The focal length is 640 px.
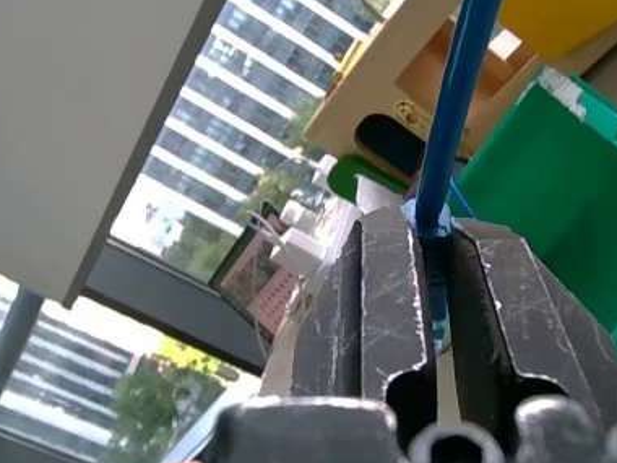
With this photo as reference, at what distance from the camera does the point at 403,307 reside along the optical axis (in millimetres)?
70

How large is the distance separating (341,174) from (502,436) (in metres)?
0.501

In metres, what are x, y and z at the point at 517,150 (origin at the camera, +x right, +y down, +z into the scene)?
(0.115, -0.045, 0.345)

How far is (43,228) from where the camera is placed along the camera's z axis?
1392 millimetres

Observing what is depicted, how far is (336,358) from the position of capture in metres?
0.067

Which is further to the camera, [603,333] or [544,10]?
[544,10]

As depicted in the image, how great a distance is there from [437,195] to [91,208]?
4.507 feet

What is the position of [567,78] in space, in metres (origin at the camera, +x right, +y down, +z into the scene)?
(0.130, -0.077, 0.310)

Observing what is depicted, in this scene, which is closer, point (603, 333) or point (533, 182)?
point (603, 333)

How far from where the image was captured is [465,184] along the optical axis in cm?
35.9

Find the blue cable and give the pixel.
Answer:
(479, 25)

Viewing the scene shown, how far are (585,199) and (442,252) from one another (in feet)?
0.945

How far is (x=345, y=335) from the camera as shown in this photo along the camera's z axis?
0.227 feet

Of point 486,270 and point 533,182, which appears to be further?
point 533,182

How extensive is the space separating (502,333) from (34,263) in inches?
57.55

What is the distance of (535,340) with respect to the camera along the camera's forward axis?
2.60 inches

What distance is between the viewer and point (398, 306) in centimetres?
7.1

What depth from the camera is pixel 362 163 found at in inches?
21.58
